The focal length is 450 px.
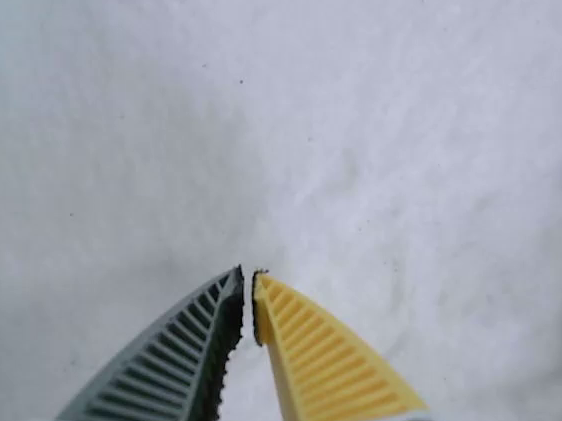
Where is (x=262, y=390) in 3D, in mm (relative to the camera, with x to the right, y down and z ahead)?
(-6, 57, 142)

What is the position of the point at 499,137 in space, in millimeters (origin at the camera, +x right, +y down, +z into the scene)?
(77, -26, 160)

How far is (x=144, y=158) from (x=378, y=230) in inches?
3.21

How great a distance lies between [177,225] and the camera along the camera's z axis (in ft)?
0.482

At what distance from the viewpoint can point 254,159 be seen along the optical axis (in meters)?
0.151

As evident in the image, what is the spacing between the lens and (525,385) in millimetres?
154

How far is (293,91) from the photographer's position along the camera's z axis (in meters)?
0.154

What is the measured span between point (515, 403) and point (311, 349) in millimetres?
95

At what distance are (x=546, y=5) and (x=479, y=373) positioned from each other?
134 millimetres

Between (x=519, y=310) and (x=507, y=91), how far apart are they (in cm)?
7.7

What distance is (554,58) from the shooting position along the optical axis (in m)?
0.165

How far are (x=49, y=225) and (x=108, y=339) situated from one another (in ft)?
0.133

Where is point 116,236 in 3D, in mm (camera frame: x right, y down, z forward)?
(-53, 8, 145)

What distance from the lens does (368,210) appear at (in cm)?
15.3

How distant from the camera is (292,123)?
0.502ft

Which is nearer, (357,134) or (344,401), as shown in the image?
(344,401)

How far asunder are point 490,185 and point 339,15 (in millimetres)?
79

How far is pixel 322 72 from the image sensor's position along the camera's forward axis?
15.5 centimetres

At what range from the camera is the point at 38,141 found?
0.475ft

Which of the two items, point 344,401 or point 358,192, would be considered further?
point 358,192
